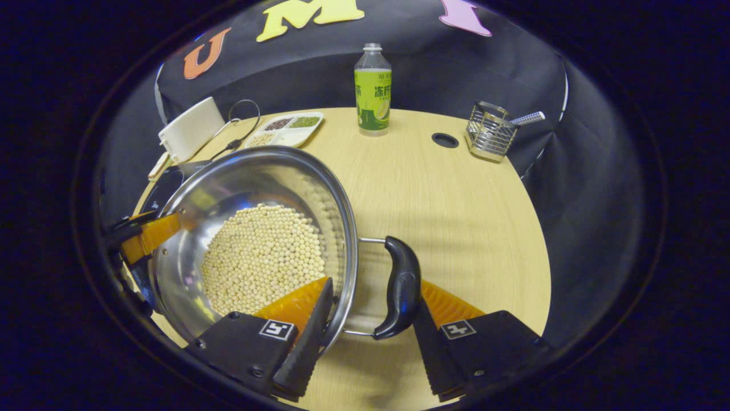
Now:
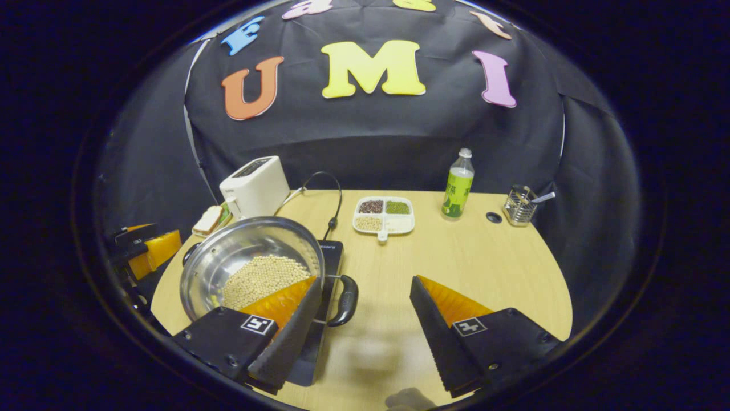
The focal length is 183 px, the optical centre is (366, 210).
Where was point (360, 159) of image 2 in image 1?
[291, 85]
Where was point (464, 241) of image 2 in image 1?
[370, 163]
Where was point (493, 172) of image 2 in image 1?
[465, 100]
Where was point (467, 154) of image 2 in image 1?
[375, 47]
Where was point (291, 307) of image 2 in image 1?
on the gripper
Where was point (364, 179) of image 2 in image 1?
[296, 105]
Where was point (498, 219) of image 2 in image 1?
[453, 143]
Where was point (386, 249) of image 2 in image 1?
hidden
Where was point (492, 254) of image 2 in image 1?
[411, 186]
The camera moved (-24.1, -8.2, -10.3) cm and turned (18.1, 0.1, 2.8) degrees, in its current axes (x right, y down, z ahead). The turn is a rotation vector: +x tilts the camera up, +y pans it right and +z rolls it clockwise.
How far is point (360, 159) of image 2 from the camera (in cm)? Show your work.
In image 1: (291, 85)
Lens distortion: too large to triangulate
Depth by eye ≈ 64.4 cm
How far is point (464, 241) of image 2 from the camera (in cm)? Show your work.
In image 1: (370, 163)
Lens distortion: too large to triangulate
Depth by eye ≈ 40.5 cm
